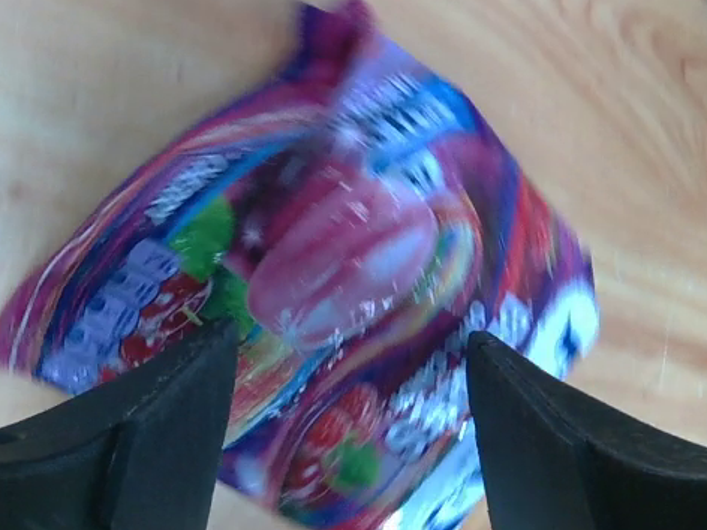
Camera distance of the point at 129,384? 10.0 centimetres.
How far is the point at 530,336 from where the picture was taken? 16.1 centimetres.
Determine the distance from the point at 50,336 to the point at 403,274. 9.0 centimetres.
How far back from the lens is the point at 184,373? 10.9 centimetres.
